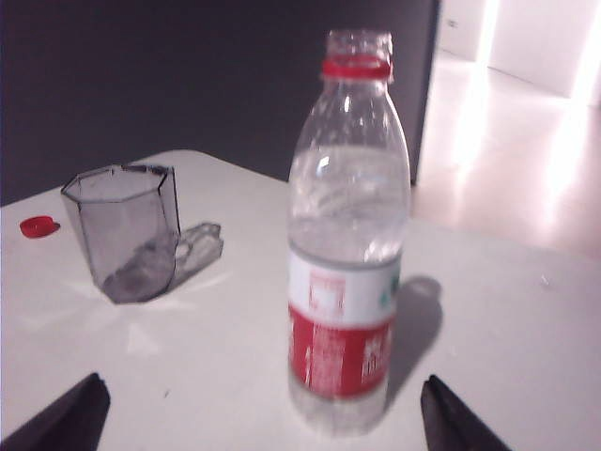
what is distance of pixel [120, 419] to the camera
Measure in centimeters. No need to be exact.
About 28 cm
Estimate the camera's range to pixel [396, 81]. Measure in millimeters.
About 2091 mm
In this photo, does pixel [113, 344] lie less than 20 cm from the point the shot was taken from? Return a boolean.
False
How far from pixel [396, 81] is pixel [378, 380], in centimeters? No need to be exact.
About 204 cm
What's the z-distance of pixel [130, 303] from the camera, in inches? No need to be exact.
About 15 in
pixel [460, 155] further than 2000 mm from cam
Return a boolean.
True
